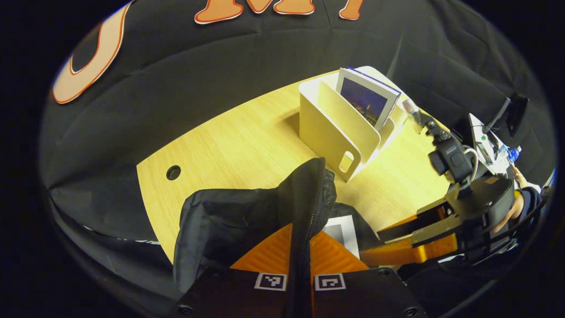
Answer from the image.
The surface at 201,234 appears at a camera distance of 32.1 cm.
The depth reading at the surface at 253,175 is 48.2 cm.
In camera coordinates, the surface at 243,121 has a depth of 60.9 cm.
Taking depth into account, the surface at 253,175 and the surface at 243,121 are 25.0 cm apart.
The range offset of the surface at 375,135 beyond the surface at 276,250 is 30.1 cm.
